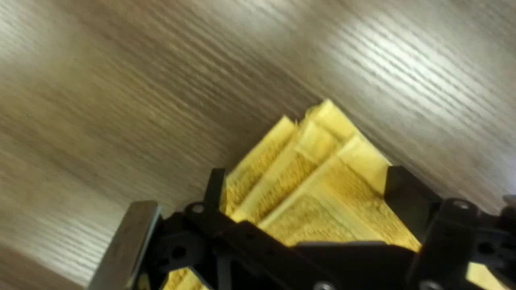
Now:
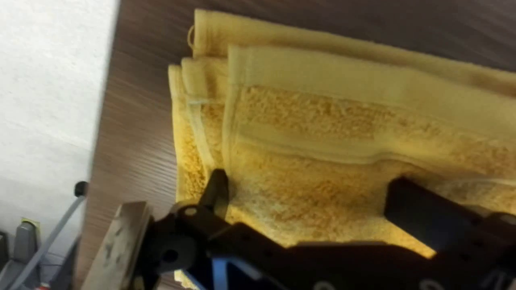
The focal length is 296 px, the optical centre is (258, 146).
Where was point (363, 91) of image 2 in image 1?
[218, 32]
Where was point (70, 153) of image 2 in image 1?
out of view
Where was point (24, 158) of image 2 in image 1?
out of view
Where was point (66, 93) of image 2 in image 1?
out of view
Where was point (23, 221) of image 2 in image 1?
out of view
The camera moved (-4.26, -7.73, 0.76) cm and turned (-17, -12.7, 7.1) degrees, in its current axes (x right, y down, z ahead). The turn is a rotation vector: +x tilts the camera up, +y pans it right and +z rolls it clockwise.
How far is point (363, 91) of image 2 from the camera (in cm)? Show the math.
In image 1: (218, 32)
Lens distortion: small
With the camera's turn undone = (218, 32) rotated by (17, 12.7, -7.1) degrees = (261, -80)
Parallax in y = -80 - 91 = -171 px
Pixels from centre = -80 - 146 = -226 px
Depth = (focal length * move down - pixels from centre * move ahead) / parallax = (296 * (-7.73) - (-226) * 0.76) / (-171) = (-2288.08 - (-171.76)) / (-171) = -2116.32 / (-171) = 12.4 cm
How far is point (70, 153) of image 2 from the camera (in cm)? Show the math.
In image 1: out of view, so can't triangulate
Estimated depth ~ 111.2 cm
